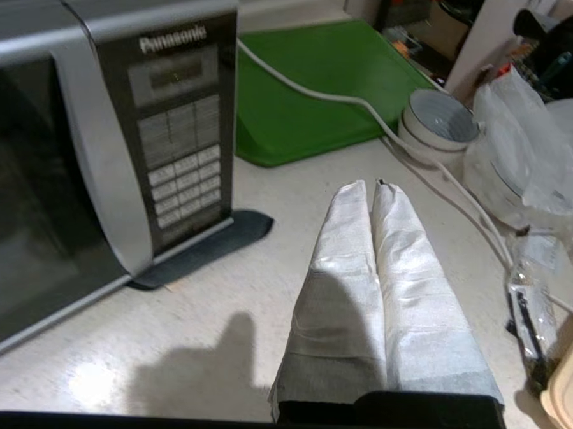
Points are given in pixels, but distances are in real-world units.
Input: What's the spatial distance between pixel [60, 32] and pixel [205, 258]?
Output: Around 27.3 centimeters.
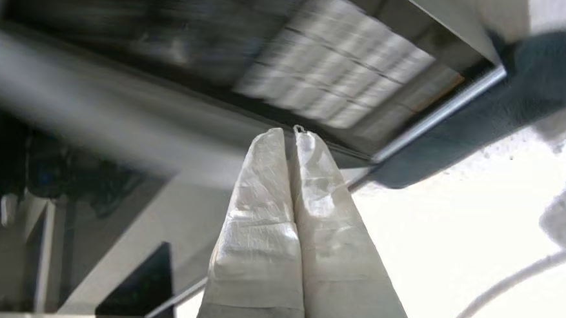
Input: What's the spatial distance between pixel [407, 159] and pixel [418, 157]?
Output: Around 0.7 centimeters.
